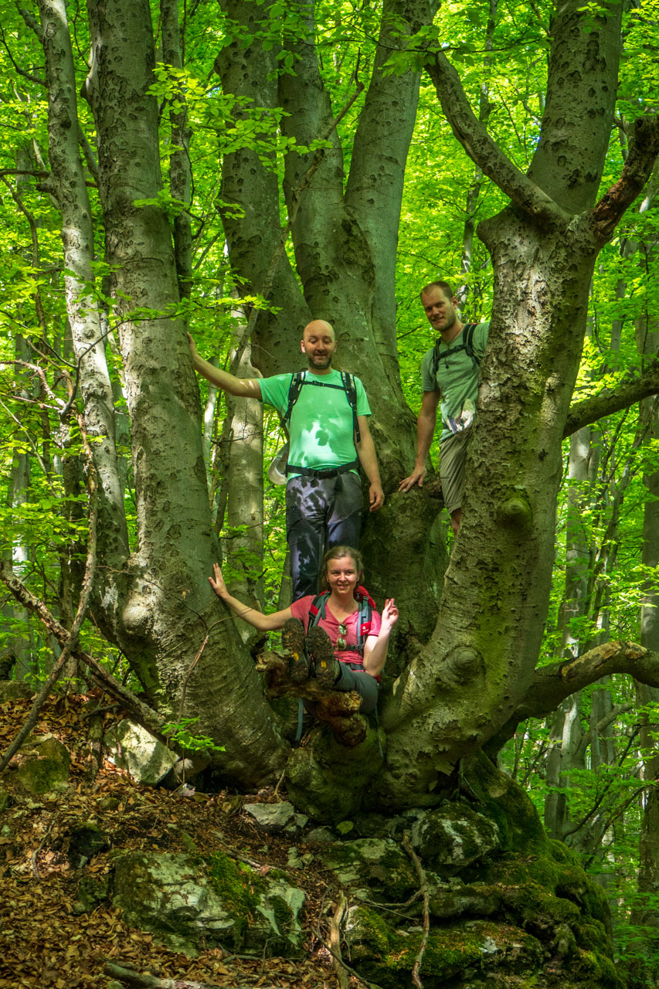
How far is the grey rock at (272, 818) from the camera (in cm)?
464.5
